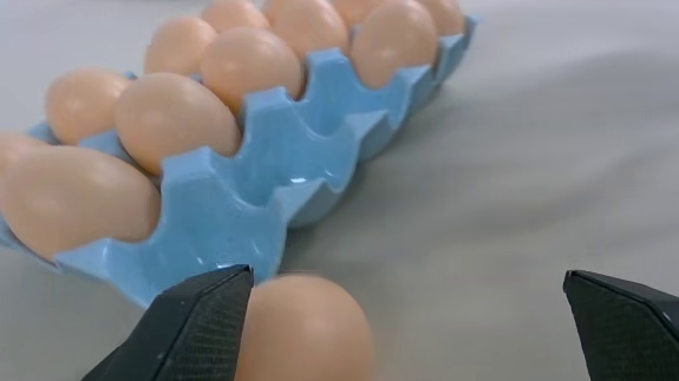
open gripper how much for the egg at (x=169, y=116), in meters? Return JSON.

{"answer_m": 0.041}

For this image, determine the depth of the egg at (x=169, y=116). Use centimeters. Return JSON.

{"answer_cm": 17.1}

